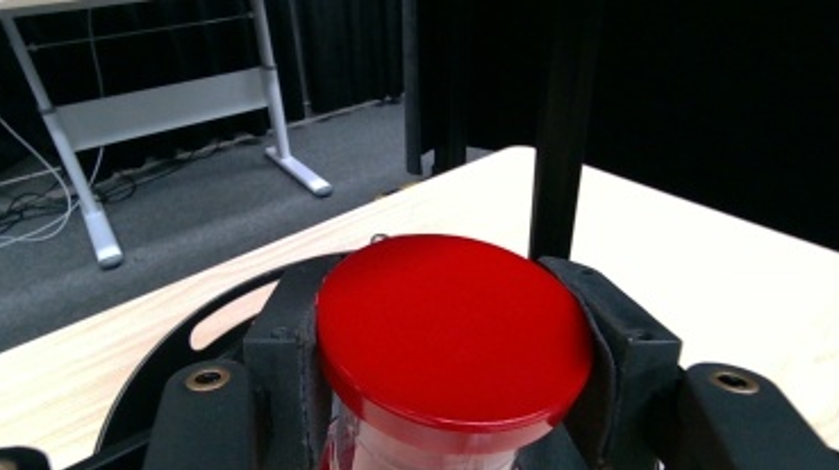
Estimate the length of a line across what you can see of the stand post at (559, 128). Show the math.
Physical size ≈ 2.3 cm
Edges: (537, 125), (587, 132)
Size in the image = sqrt((587 - 537)^2 + (132 - 125)^2) = 50 px
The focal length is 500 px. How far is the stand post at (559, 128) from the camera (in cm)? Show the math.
Depth = focal length * physical size / size in the image = 500 * 2.3 / 50 = 23.0 cm
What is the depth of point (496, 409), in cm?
6.8
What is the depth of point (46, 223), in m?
1.756
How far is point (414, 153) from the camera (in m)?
1.479
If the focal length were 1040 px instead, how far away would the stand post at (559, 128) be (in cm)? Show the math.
Depth = focal length * physical size / size in the image = 1040 * 2.3 / 50 = 47.8 cm
